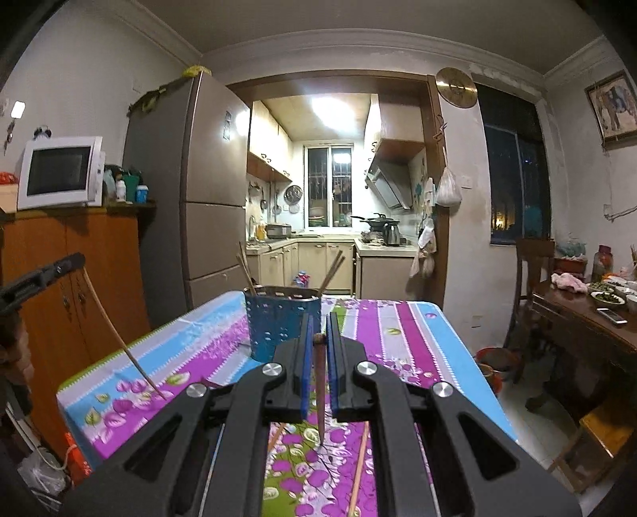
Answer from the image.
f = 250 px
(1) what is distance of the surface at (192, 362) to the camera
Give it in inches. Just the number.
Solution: 16.8
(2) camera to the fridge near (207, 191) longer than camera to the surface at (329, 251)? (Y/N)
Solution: N
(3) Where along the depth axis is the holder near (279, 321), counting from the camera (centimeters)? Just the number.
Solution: 42.8
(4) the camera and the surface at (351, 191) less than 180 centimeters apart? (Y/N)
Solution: N
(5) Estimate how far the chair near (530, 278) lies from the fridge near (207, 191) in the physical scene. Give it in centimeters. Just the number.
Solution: 222.5
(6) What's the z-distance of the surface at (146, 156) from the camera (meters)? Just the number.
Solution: 0.951
